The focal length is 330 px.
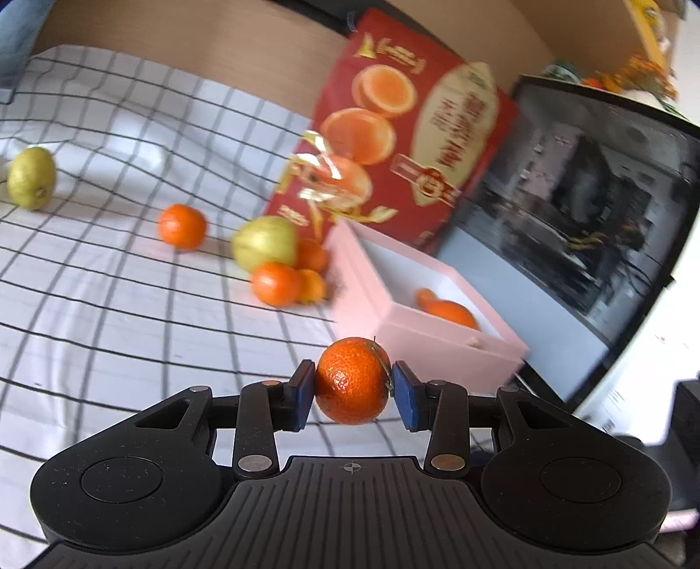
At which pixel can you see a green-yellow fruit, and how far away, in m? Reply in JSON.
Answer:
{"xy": [265, 244], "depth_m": 0.287}

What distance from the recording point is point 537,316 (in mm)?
363

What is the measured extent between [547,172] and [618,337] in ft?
0.81

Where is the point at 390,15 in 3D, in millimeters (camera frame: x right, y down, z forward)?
(57, -398, 352)

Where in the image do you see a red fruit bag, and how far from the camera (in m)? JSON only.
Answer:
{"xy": [394, 145], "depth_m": 0.384}

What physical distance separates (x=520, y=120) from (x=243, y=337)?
1.667ft

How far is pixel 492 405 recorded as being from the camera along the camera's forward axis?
89mm

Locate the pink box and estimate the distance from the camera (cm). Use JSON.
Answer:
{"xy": [420, 346], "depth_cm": 26.7}

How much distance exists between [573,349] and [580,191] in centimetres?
21.4

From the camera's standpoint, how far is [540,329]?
1.162ft

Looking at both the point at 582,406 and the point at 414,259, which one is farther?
the point at 414,259

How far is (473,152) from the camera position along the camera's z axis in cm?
42.1

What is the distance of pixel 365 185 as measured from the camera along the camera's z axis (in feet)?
1.31

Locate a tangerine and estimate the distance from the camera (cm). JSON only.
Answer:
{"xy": [352, 379], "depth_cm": 13.5}

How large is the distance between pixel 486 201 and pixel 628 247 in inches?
10.66

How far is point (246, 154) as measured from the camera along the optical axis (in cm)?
42.0

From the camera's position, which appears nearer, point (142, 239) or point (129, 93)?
point (142, 239)

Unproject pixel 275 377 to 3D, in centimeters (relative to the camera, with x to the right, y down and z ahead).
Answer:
(-5.1, 6.0, 21.3)

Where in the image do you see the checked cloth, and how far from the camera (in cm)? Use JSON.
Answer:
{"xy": [110, 298], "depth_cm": 18.3}

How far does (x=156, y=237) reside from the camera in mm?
277

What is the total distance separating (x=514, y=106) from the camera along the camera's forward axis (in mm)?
413

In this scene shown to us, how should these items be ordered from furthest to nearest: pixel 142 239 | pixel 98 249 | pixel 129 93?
pixel 129 93
pixel 142 239
pixel 98 249

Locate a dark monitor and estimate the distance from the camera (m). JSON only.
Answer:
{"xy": [582, 193], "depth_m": 0.348}
